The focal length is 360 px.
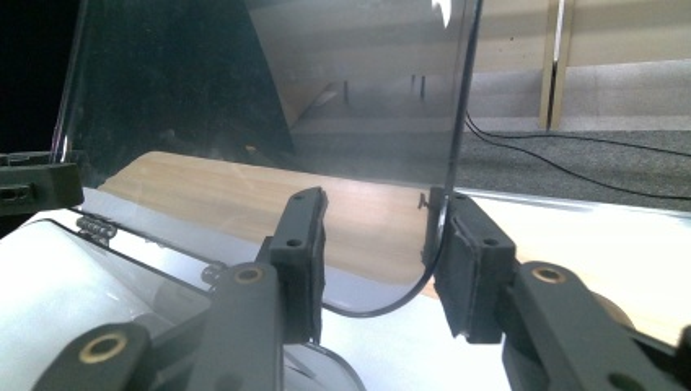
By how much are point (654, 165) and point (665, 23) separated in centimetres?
38.7

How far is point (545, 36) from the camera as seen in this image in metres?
1.053

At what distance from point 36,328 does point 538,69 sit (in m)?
1.310

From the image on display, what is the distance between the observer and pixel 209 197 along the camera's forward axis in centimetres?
17.4

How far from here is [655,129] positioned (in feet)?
3.707

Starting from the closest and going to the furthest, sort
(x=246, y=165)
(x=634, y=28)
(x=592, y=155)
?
(x=246, y=165), (x=634, y=28), (x=592, y=155)

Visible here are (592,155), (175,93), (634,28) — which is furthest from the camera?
(592,155)

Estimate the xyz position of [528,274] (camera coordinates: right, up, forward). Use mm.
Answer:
(34, -15, 65)

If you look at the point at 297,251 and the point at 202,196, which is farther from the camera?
the point at 202,196

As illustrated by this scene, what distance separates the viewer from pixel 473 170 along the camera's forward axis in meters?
1.241

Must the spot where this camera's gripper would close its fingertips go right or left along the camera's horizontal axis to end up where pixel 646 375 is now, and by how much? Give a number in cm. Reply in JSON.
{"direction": "right", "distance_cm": 3.1}

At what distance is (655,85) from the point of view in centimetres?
125.4

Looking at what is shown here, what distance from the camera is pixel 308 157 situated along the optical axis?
0.459ft

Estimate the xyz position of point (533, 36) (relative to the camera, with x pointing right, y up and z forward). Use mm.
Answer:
(572, 479, 1064)

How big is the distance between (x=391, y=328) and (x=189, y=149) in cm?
14.4

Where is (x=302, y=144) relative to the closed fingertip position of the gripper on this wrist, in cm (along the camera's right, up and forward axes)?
(-2.6, 2.7, 3.2)

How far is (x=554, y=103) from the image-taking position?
1184 mm

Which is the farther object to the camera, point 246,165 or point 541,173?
point 541,173

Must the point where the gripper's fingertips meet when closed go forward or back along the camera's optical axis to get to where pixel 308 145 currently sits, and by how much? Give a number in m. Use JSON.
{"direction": "forward", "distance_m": 0.028}

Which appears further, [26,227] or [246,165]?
[26,227]

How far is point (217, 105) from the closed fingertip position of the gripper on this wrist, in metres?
0.108

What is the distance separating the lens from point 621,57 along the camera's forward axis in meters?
1.027

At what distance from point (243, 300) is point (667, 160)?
1.383 meters

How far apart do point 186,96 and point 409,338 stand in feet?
0.566

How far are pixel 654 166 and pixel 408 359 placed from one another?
4.067 feet

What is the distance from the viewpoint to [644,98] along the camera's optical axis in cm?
123.3

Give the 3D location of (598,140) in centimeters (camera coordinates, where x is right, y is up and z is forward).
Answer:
(84.1, 17.8, 116.2)
